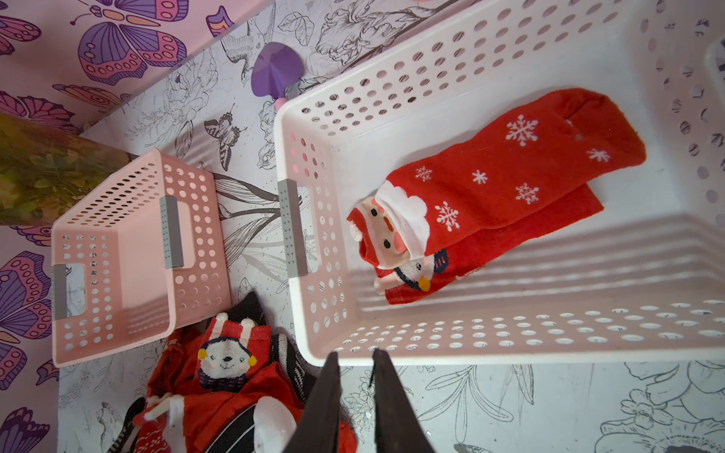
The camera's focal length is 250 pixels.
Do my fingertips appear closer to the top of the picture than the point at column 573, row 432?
Yes.
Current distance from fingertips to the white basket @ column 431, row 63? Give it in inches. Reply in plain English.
approx 8.3 in
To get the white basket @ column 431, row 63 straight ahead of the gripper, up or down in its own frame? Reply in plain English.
It's up.
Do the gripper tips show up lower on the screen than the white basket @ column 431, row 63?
Yes.
